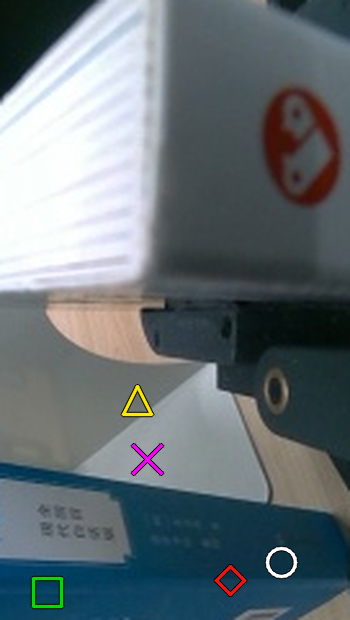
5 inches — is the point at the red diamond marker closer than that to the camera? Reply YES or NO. NO.
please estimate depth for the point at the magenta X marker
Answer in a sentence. The camera is 12.3 inches from the point at the magenta X marker.
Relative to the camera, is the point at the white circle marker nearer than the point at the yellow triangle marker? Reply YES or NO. YES.
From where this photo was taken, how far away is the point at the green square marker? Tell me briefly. About 4.9 inches.
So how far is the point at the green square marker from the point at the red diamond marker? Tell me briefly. Roughly 2.4 inches.
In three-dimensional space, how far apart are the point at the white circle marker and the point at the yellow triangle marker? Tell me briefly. Somewhere around 5.7 inches.
